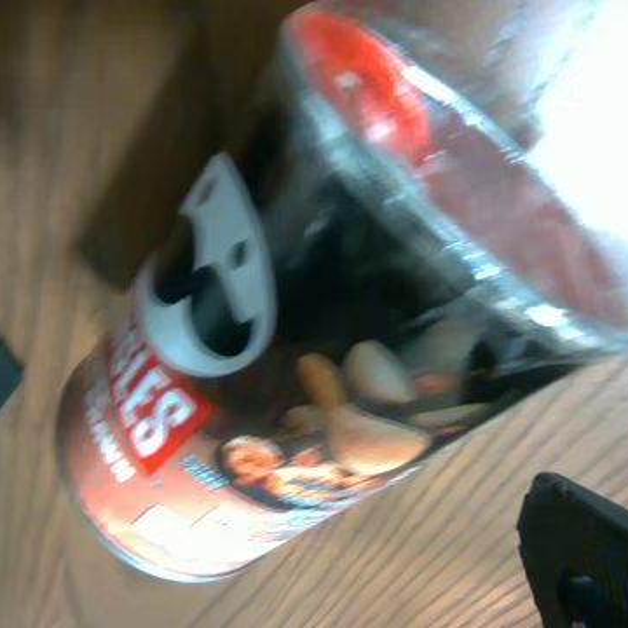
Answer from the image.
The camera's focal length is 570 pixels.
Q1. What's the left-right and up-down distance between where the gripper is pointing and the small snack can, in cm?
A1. 1.8 cm right, 4.5 cm up

